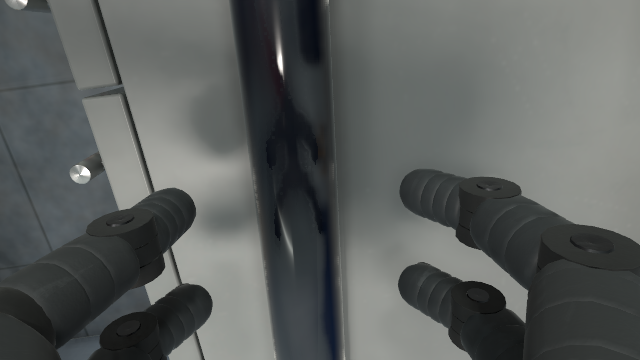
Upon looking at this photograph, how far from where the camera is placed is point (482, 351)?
10.5 centimetres

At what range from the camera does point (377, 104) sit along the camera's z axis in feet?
0.56

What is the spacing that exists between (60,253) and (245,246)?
11.0 cm

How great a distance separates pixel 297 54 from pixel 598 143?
0.15 meters

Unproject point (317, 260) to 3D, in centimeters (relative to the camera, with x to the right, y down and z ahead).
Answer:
(-0.1, 3.2, 15.4)

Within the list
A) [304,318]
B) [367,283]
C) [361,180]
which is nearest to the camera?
[304,318]

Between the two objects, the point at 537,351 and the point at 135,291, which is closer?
the point at 537,351

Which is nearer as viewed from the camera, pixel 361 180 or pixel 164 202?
pixel 164 202

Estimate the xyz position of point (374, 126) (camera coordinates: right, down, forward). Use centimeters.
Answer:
(2.5, -2.4, 17.4)

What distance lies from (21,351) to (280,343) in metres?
0.13

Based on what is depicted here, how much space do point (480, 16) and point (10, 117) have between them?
112.3cm

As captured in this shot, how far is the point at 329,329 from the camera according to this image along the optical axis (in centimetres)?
16.9

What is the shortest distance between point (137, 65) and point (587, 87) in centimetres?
19.8

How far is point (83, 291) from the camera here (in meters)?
0.08

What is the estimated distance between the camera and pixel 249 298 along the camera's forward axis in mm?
202

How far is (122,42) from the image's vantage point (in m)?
0.15

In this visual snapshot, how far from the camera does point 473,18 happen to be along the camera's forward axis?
161mm

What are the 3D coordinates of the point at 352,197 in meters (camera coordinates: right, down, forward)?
(0.016, 0.008, 0.185)

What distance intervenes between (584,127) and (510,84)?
0.146 ft

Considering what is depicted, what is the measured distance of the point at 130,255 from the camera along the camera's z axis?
0.09 meters

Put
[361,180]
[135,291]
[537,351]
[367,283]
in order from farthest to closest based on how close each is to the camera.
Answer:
[135,291]
[367,283]
[361,180]
[537,351]

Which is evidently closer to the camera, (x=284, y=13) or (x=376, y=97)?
(x=284, y=13)

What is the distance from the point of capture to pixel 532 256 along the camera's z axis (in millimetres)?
81
